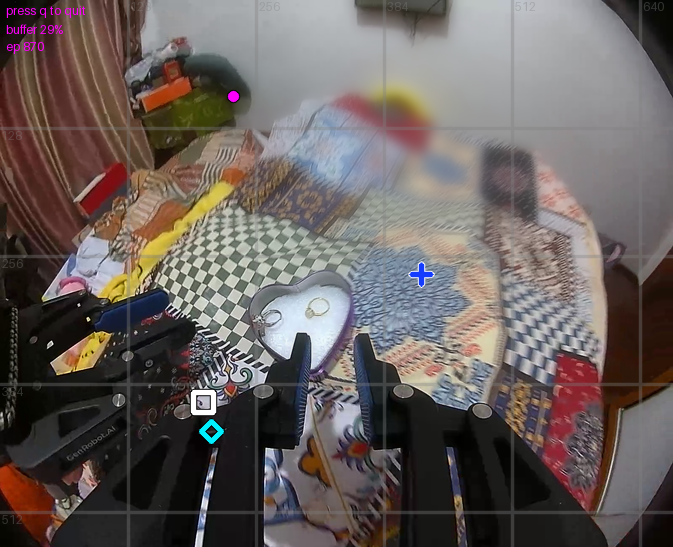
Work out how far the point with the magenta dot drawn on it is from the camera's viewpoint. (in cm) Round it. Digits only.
127
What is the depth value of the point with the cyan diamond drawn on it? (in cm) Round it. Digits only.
6
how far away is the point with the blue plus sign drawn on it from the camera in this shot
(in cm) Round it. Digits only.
28
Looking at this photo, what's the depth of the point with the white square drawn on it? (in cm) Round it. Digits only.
21
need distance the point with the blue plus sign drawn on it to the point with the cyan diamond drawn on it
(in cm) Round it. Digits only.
26
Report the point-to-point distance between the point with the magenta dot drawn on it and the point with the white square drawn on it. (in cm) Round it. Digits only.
172
